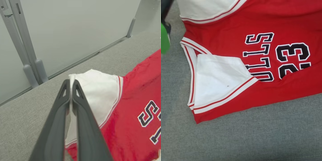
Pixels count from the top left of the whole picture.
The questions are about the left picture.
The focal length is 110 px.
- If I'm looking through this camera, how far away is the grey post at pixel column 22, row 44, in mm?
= 458
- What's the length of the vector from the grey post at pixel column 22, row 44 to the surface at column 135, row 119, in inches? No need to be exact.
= 19
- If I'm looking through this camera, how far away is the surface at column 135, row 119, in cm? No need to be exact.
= 25
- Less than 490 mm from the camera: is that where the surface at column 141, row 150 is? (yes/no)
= yes
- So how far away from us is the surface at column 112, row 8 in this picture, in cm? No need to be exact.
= 69
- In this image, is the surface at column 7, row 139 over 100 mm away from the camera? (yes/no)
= yes
